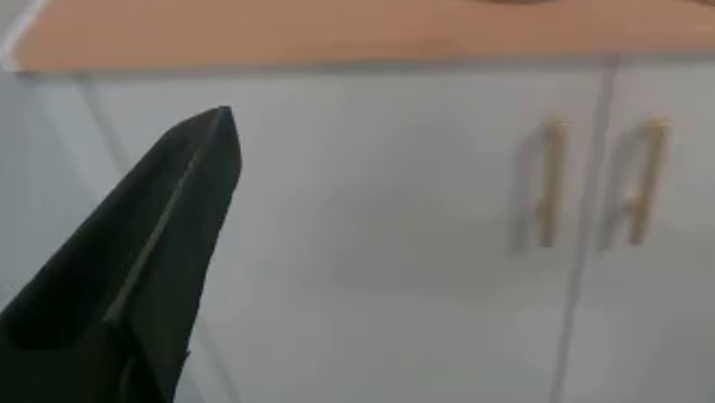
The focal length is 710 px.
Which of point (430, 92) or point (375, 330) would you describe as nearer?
point (430, 92)

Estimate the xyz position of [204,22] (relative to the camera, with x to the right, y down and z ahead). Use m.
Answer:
(-0.100, -0.119, 0.479)

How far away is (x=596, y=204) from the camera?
53.5cm

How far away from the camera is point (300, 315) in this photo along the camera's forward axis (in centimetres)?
66.4

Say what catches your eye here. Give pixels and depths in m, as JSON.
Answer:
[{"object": "cabinet doors", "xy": [410, 261], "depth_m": 0.599}]

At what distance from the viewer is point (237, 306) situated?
2.161ft

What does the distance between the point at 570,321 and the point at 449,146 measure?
0.814 ft

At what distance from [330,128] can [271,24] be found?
0.081 meters

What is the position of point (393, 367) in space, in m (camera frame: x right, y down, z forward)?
(0.038, 0.164, 0.717)

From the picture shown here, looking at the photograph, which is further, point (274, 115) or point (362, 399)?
point (362, 399)

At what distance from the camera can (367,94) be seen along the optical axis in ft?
1.562

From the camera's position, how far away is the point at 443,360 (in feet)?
2.318

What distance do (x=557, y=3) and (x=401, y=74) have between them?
0.395 ft

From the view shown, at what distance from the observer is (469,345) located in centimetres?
68.6

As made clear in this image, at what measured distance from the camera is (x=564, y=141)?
1.614 feet

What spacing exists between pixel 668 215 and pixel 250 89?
1.103 ft

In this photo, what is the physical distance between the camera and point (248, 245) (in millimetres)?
599
